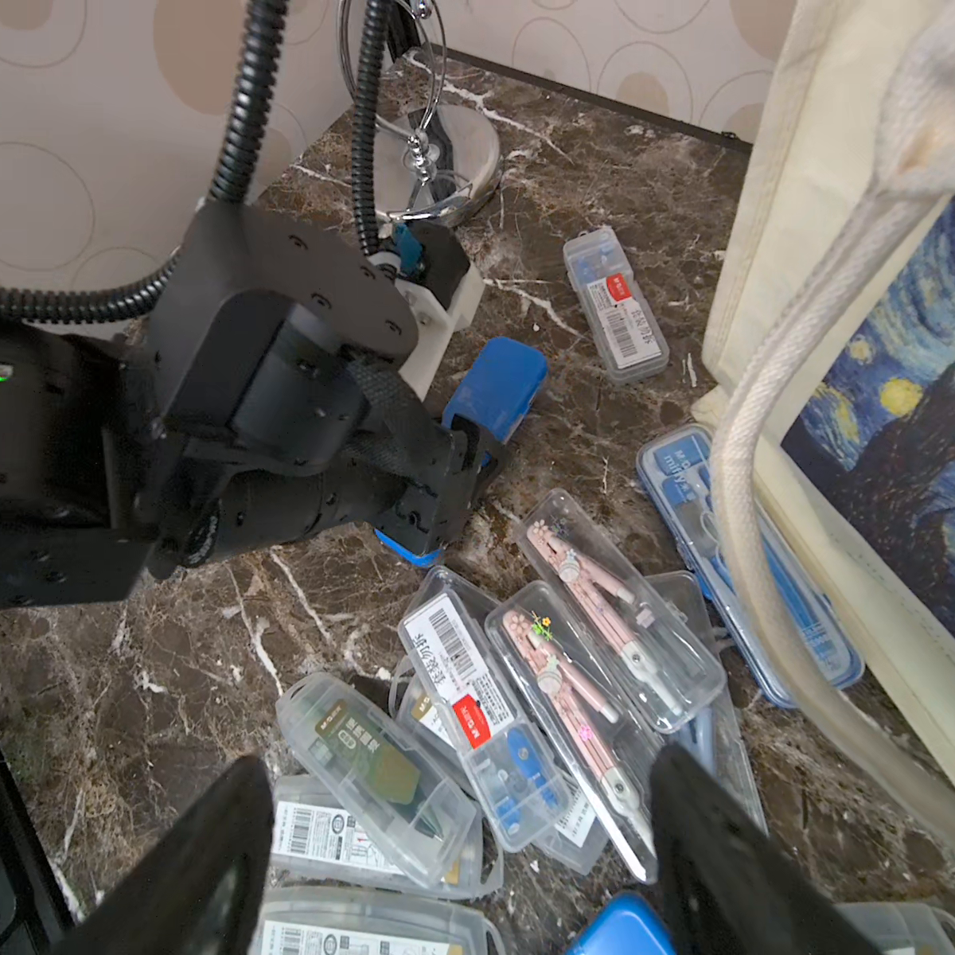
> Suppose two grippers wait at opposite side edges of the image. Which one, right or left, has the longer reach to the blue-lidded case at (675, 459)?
left
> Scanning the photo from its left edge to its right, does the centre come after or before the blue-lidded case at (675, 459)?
before
